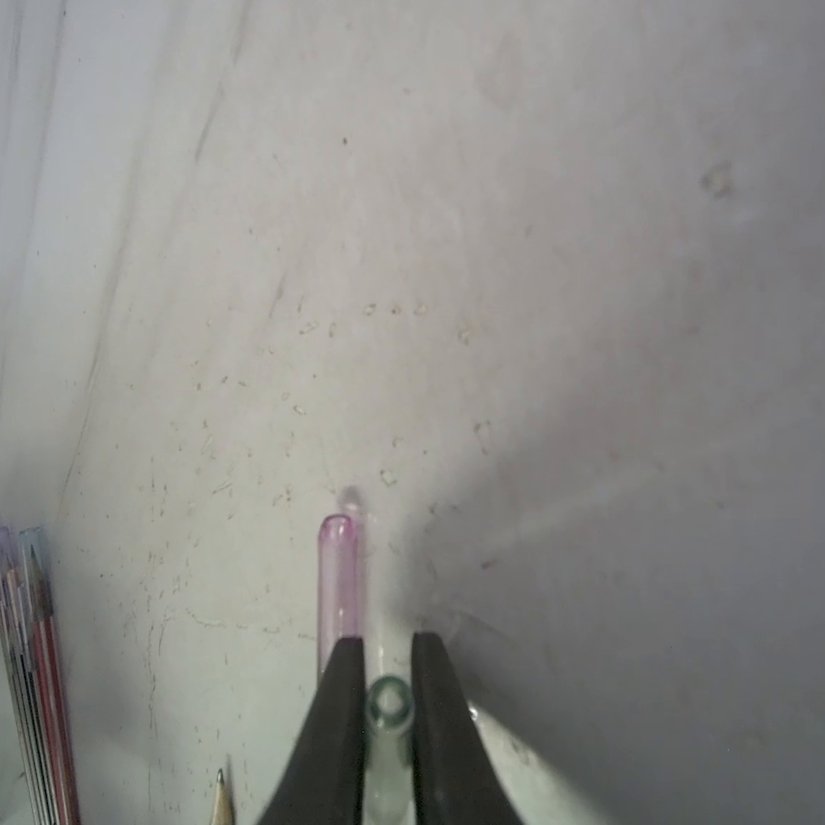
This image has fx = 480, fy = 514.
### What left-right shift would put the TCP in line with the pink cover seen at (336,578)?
left 1.1 cm

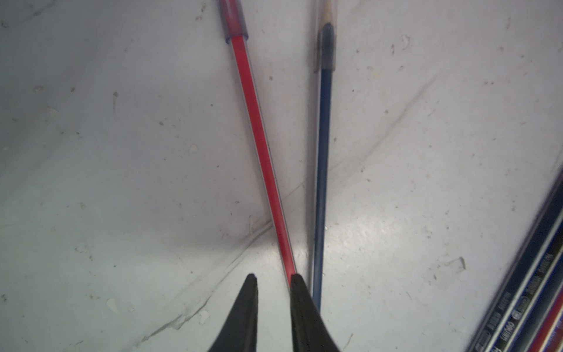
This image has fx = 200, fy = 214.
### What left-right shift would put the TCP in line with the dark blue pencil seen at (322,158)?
right 2.4 cm

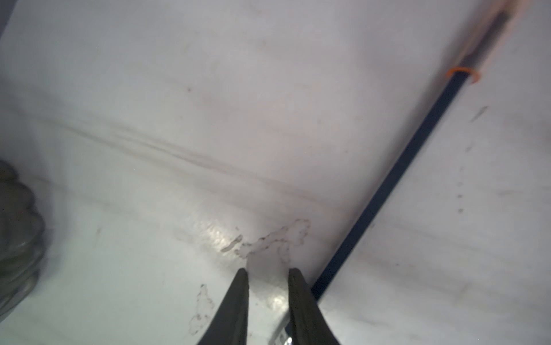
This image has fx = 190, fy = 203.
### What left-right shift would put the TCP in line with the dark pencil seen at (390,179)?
right 5.3 cm

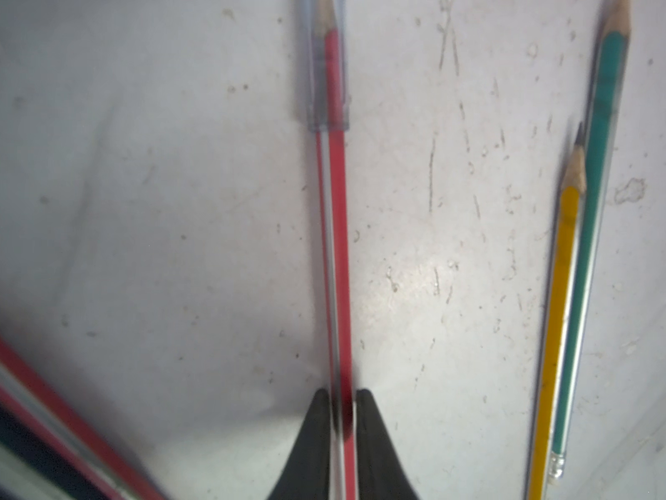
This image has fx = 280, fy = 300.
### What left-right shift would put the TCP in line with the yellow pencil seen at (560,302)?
right 8.1 cm

